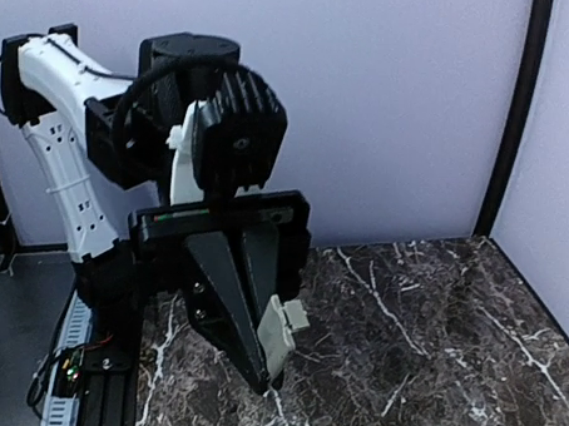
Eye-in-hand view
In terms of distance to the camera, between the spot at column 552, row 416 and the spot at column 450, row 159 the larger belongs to the spot at column 450, row 159.
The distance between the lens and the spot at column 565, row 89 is 64.8 cm.
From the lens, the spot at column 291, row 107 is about 71.6 cm away.
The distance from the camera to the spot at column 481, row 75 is 73.9 cm.
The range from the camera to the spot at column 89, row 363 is 53.6 cm.
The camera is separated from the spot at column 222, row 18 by 61.4 cm.
